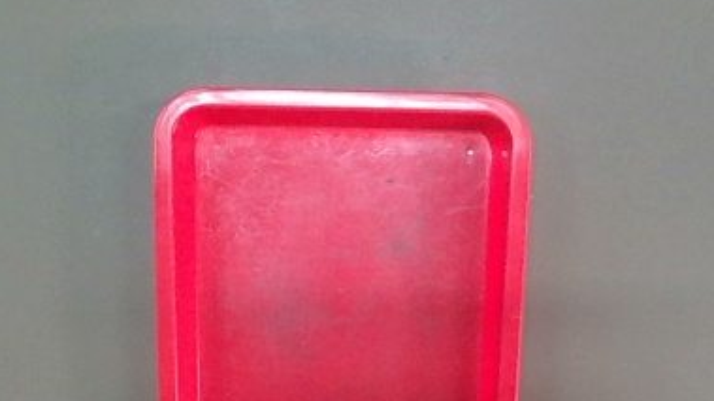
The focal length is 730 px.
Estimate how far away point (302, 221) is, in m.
0.545
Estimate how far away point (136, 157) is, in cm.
54.1
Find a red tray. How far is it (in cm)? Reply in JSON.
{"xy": [341, 232], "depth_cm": 54.6}
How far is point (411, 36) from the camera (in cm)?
52.4
